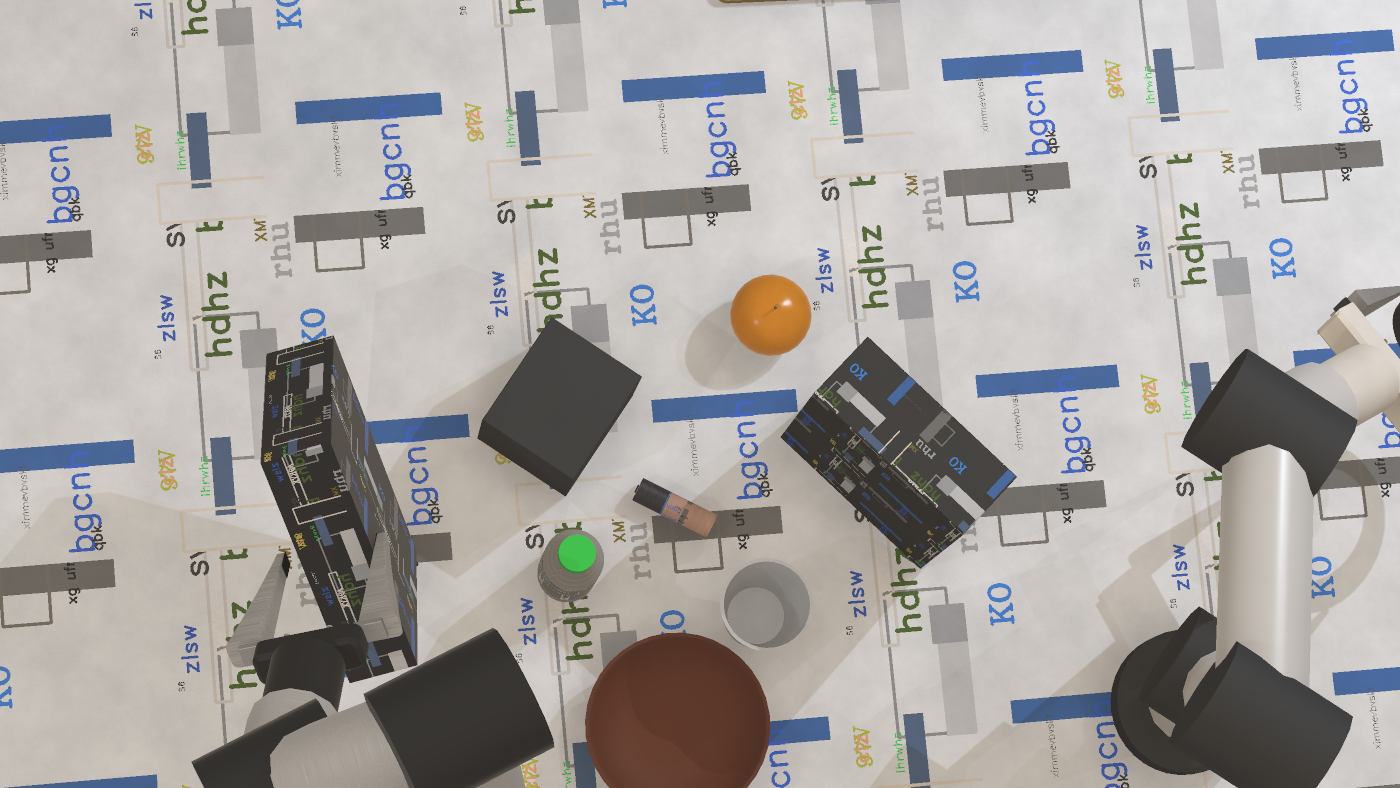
(1) how far away is the battery at pixel x=674, y=507 from the camera in this shot
(in metres)
Solution: about 3.13 metres
(2) Does the camera see pixel x=416, y=755 from a shorter distance than pixel x=1211, y=530?
Solution: yes
(3) What depth does the camera see the box at pixel x=558, y=406 at? (in metres)
Solution: about 3.06 metres
